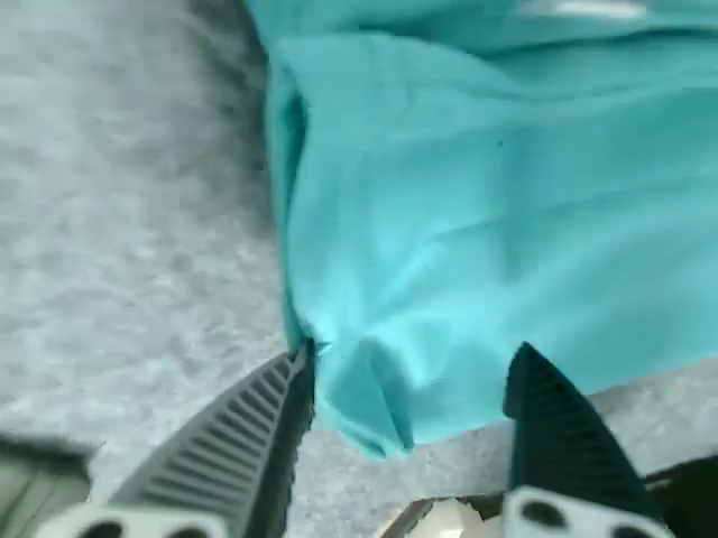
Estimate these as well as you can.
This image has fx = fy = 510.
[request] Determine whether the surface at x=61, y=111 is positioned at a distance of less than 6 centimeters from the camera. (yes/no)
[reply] no
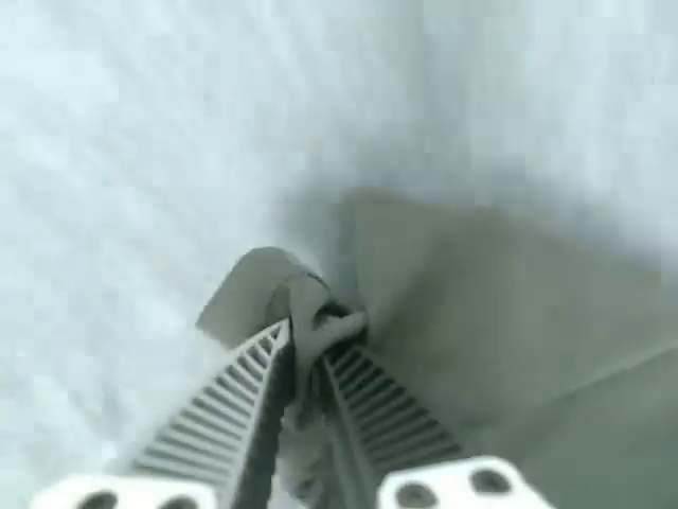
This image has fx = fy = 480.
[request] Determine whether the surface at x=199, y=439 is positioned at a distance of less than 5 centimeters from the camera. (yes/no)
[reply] no
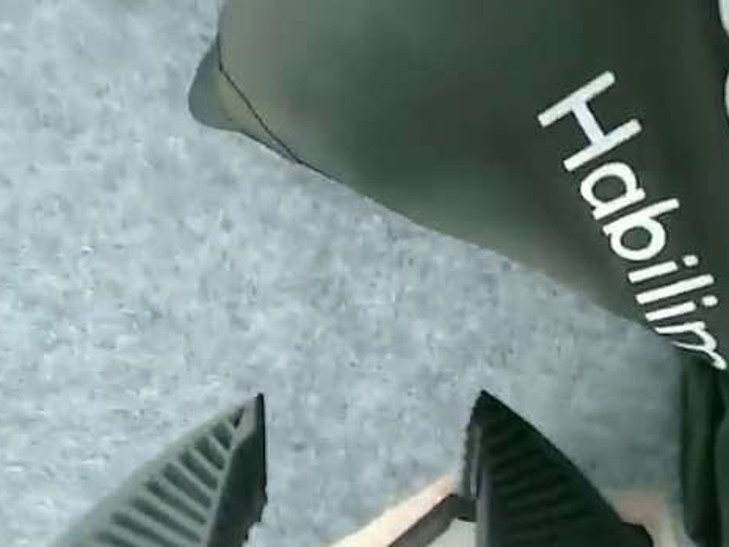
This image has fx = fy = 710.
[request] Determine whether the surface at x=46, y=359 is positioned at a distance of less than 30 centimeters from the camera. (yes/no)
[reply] yes
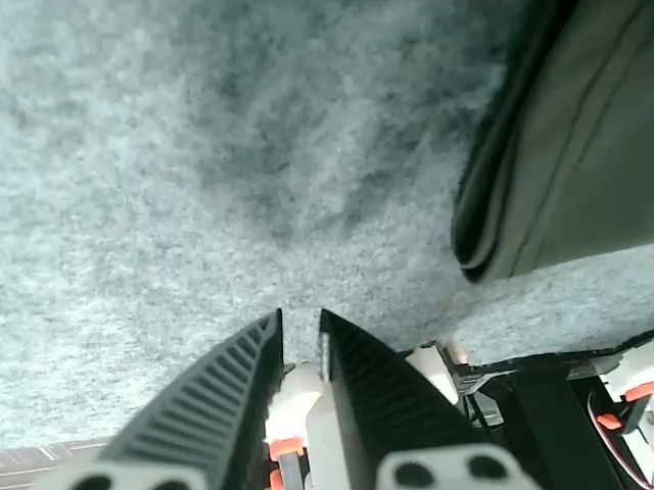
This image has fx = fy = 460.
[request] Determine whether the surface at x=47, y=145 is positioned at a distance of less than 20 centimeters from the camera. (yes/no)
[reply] yes
